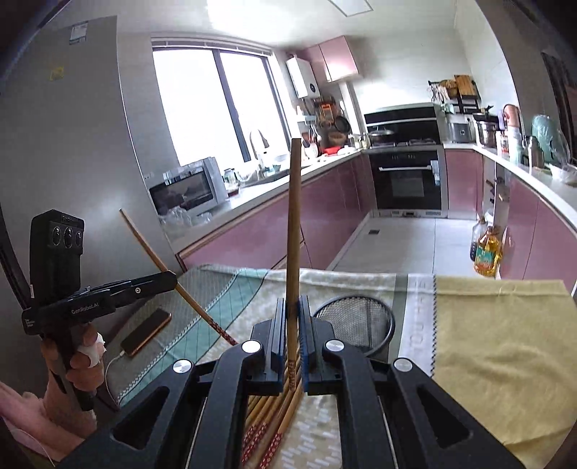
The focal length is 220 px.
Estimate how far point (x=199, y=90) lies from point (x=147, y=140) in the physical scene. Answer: Close to 0.7 m.
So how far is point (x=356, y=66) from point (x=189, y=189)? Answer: Around 2.4 m, point to point.
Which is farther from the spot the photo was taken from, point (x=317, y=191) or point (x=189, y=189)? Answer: The more distant is point (x=317, y=191).
